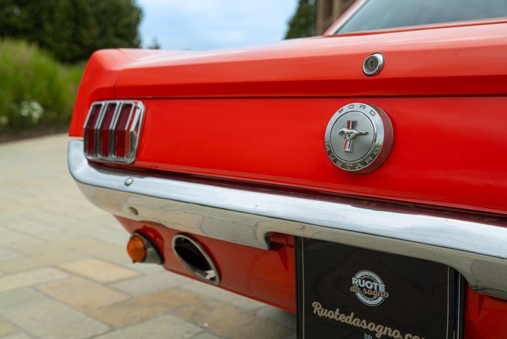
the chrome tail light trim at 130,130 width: 13 centimeters
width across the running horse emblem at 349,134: 4 centimeters
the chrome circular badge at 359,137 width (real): 10 centimeters
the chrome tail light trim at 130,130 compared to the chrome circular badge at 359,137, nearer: The chrome circular badge
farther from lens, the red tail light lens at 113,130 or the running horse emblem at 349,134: The red tail light lens
